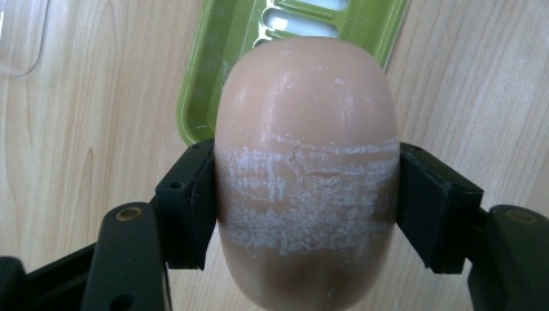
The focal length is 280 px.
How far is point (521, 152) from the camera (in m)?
0.15
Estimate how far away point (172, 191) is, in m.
0.06
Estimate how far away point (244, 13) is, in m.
0.15
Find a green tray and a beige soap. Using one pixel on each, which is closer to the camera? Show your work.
Green tray: pixel (241, 22), depth ≈ 15.1 cm
Beige soap: pixel (307, 139), depth ≈ 6.5 cm
Depths: 6.5 < 15.1
Answer: beige soap
